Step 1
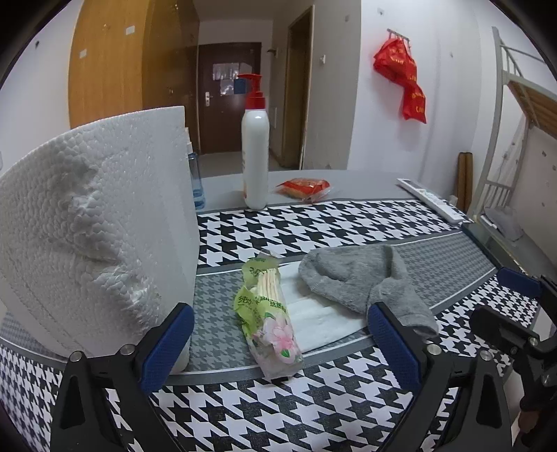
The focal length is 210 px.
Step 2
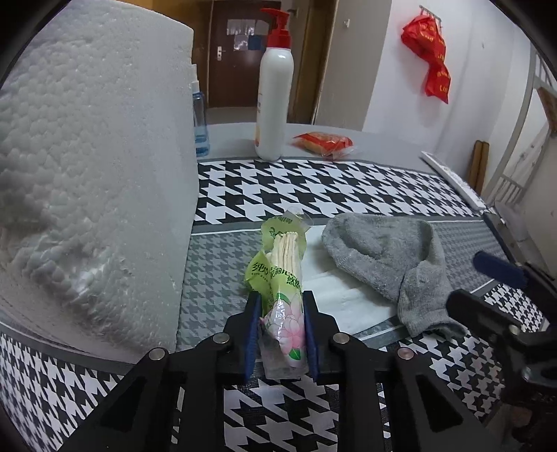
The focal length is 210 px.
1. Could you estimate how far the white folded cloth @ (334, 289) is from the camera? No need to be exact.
Roughly 0.13 meters from the viewpoint.
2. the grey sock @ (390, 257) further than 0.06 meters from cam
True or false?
true
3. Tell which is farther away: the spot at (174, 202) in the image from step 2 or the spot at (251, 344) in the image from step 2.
The spot at (174, 202) in the image from step 2, it's more distant.
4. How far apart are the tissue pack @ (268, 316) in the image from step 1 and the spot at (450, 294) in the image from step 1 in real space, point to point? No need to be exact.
Best guess: 0.22 meters.
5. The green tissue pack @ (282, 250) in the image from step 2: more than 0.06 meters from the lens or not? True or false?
true
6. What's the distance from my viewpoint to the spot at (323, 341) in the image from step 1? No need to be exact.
About 0.15 meters.
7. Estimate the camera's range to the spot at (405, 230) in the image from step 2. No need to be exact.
About 0.15 meters from the camera.
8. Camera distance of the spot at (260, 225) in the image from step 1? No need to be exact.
Roughly 0.28 meters.
